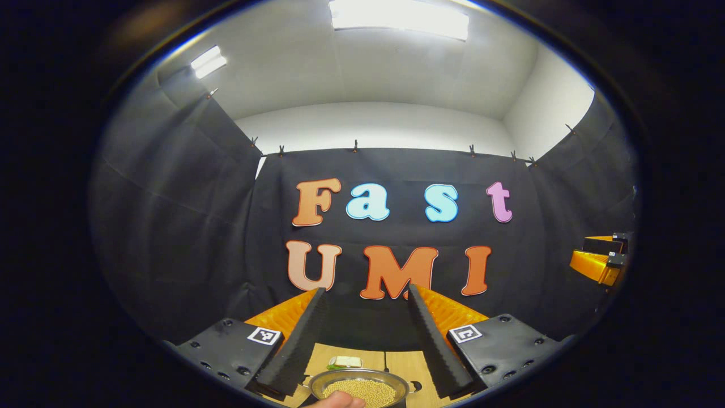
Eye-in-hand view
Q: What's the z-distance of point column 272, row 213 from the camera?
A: Around 93.2 centimeters.
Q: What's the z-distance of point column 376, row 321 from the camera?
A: Around 67.1 centimeters.
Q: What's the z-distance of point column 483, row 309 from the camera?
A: Around 56.9 centimeters.
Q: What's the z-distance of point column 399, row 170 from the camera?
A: Around 97.8 centimeters.
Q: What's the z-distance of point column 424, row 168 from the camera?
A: Around 96.2 centimeters.
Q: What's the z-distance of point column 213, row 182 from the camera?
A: Around 64.7 centimeters.
